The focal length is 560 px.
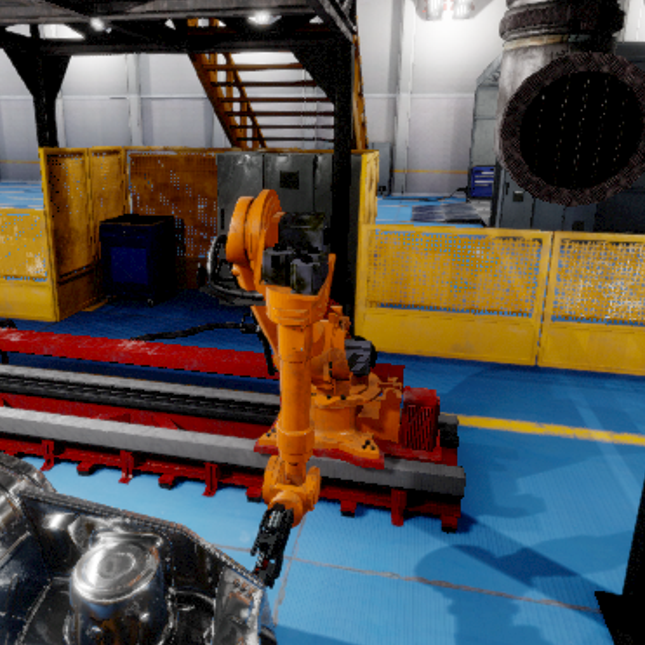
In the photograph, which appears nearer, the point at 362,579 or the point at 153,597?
the point at 153,597

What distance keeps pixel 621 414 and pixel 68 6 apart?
5920 mm

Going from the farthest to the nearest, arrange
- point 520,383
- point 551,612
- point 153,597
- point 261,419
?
point 520,383
point 261,419
point 551,612
point 153,597

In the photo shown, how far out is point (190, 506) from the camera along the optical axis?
3.84 meters

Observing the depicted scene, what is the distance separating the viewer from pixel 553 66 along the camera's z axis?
216 centimetres

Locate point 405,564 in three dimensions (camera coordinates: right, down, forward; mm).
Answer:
(480, 1415, 3444)

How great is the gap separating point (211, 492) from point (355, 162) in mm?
4766

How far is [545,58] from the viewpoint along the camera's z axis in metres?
2.47

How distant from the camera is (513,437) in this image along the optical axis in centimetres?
489

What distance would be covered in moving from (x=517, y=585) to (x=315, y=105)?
73.3 feet

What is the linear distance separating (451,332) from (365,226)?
61.0 inches

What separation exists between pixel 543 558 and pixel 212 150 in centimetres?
683

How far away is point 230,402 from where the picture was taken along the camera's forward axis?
466 centimetres

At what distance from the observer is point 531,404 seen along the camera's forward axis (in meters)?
5.49

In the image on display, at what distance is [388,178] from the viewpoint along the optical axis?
2295 cm

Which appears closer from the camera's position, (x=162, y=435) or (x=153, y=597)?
(x=153, y=597)

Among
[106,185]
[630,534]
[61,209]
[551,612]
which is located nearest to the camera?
[551,612]

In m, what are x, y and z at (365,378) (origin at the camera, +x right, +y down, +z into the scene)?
(0.29, 0.37, 3.88)

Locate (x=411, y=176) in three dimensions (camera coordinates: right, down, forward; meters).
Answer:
(3.68, -6.25, 23.39)

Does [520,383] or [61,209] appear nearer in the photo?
[520,383]

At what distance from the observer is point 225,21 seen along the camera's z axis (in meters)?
6.21

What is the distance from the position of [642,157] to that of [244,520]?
9.96 ft

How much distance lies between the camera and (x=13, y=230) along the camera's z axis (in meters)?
6.97
